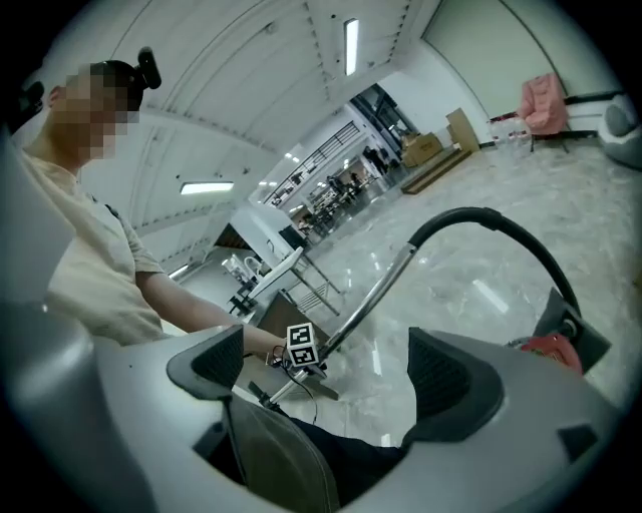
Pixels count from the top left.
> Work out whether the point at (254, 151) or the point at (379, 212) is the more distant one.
point at (379, 212)
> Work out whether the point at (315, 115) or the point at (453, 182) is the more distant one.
point at (315, 115)
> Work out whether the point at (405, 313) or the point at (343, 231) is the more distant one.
point at (343, 231)
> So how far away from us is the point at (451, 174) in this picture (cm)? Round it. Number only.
214
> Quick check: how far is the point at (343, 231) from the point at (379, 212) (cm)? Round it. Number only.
104
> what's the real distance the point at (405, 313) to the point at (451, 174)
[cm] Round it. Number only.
291
